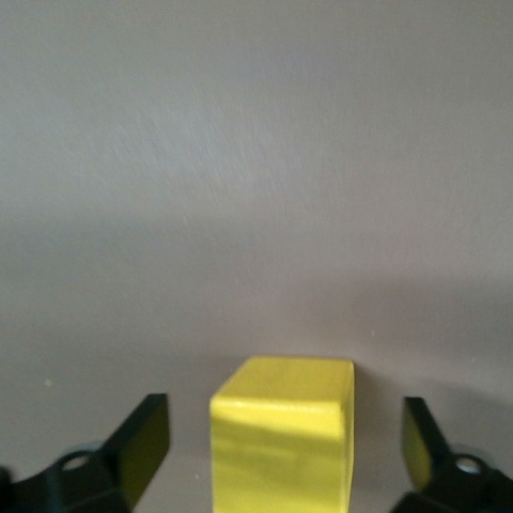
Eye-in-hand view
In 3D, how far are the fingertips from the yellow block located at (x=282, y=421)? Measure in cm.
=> 2.3 cm
